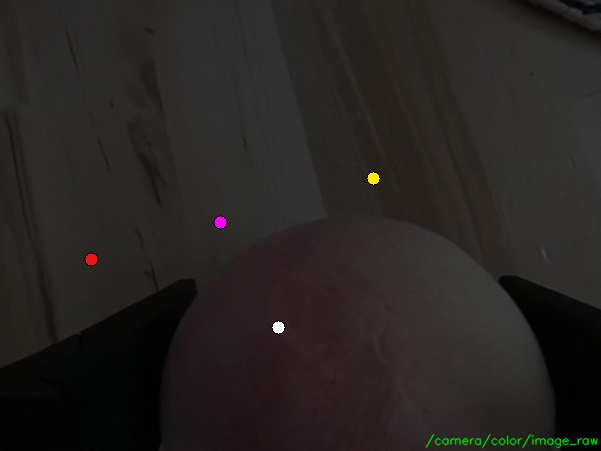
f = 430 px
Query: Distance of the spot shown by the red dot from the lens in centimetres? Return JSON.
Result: {"answer_cm": 14}
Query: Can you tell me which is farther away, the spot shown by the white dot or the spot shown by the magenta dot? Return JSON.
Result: {"answer": "spot shown by the magenta dot"}
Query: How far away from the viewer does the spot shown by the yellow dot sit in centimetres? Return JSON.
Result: {"answer_cm": 14}
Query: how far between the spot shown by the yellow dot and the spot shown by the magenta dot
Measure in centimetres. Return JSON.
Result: {"answer_cm": 5}
